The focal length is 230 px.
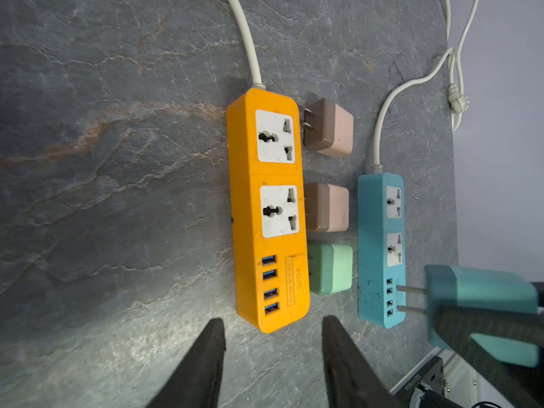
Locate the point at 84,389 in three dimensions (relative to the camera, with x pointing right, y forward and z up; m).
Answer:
(-0.102, 0.124, -0.094)

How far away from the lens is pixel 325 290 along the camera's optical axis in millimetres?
199

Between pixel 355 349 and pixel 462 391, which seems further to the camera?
pixel 462 391

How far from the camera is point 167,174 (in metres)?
0.151

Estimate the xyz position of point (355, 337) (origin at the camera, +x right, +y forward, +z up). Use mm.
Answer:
(95, 265, -143)

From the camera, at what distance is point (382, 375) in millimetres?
294

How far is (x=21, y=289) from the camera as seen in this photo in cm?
11.1

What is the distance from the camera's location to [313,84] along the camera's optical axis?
23.6 cm

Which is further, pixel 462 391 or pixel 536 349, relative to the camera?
pixel 462 391

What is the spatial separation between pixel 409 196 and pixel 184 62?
1.137ft

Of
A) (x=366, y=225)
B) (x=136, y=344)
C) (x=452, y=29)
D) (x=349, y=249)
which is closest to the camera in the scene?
(x=136, y=344)

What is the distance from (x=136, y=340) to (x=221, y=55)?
0.635 ft

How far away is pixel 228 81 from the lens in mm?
180

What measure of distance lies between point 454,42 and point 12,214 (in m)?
0.722

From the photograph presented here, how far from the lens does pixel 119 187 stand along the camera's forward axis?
0.445 ft

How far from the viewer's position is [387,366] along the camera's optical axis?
0.302 metres

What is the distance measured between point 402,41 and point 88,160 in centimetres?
44.5
